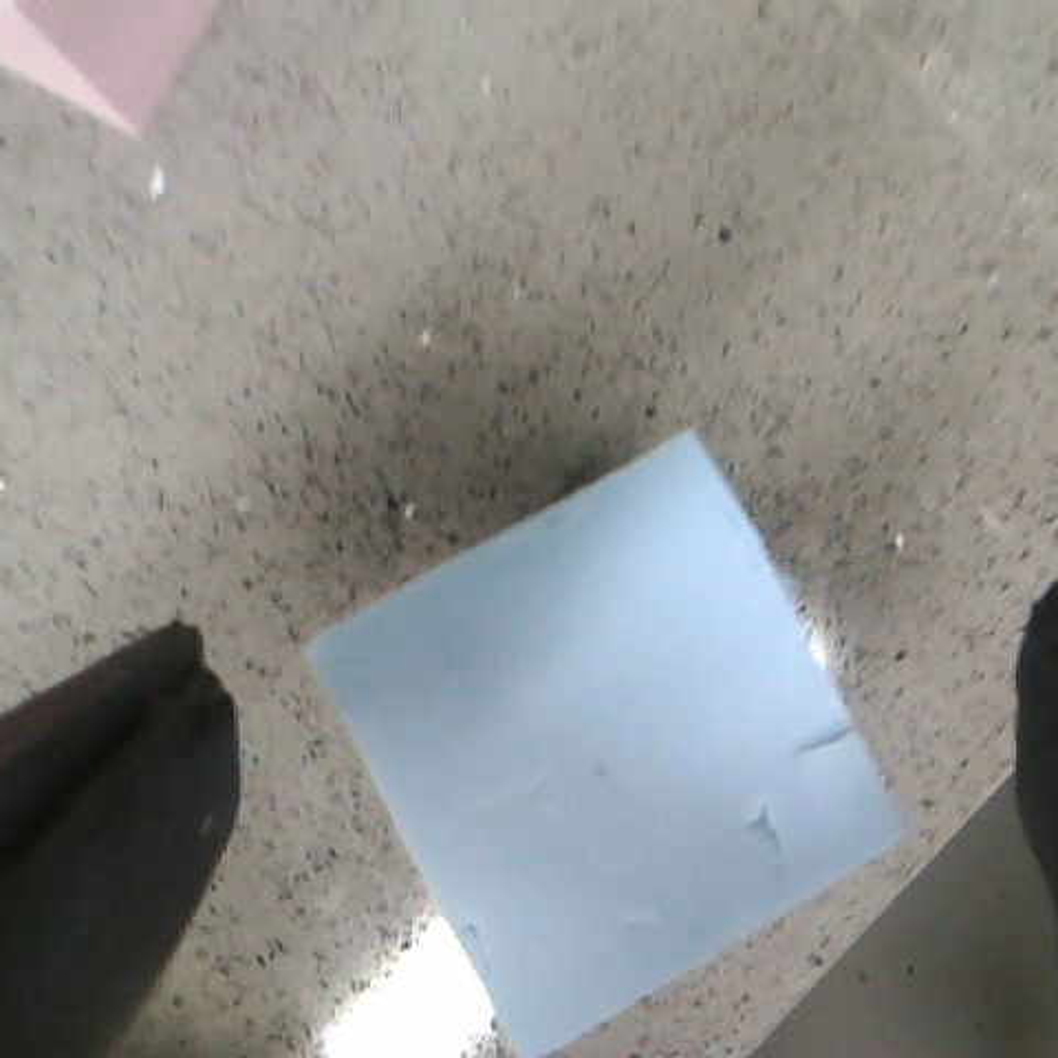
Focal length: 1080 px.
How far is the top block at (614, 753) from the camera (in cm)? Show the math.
True size ≈ 6.0 cm
Opposite edges: (497, 536), (722, 950)
Size in pixels = √((722 − 497)² + (950 − 536)²) = 471 px
Depth = focal length × true size ÷ size in pixels = 1080 × 6.0 ÷ 471 = 13.8 cm
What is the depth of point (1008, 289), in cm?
27.1
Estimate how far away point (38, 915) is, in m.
0.069
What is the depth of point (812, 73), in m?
0.272
